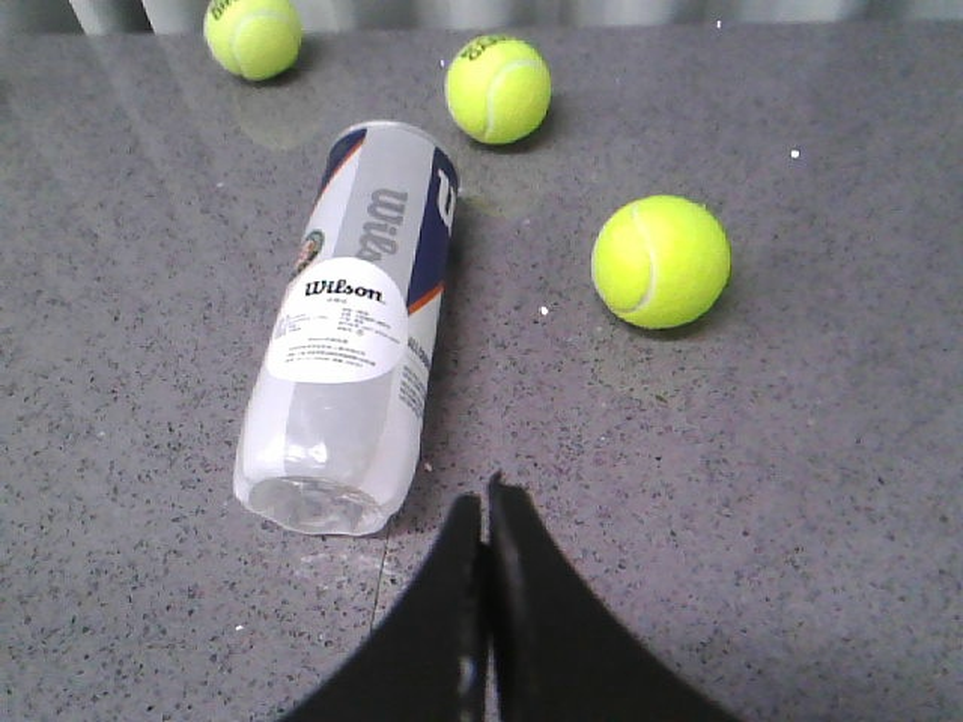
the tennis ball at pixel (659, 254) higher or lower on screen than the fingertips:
higher
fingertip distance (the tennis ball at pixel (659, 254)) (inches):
10
